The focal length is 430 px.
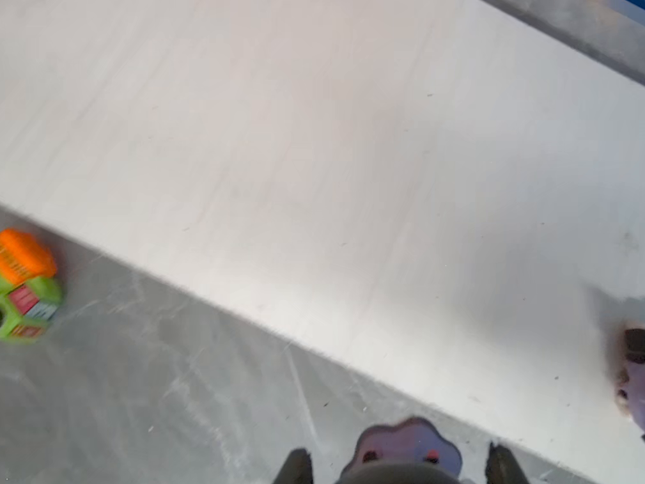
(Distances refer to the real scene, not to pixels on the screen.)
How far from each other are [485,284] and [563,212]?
0.057 metres

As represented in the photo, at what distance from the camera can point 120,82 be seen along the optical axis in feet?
0.724

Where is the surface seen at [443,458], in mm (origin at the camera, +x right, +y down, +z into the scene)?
(26, 42, 88)

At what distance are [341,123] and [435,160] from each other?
0.050 meters

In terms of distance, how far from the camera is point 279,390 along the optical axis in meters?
0.257

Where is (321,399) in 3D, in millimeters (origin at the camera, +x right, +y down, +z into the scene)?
(2, 84, 256)

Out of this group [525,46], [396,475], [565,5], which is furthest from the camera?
[565,5]

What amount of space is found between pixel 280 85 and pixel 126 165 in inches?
3.07

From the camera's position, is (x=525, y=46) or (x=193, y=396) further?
(x=193, y=396)

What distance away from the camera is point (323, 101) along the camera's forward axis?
0.217 meters

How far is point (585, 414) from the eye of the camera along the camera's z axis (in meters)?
0.187

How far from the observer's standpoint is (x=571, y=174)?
208 millimetres

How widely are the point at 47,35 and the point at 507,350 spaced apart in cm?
25.7

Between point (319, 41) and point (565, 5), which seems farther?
point (565, 5)

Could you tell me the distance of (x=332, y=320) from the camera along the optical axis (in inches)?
7.82

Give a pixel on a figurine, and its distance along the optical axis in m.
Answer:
(402,440), 0.099 m

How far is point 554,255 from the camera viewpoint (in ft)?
0.658

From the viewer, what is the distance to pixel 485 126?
0.213 metres
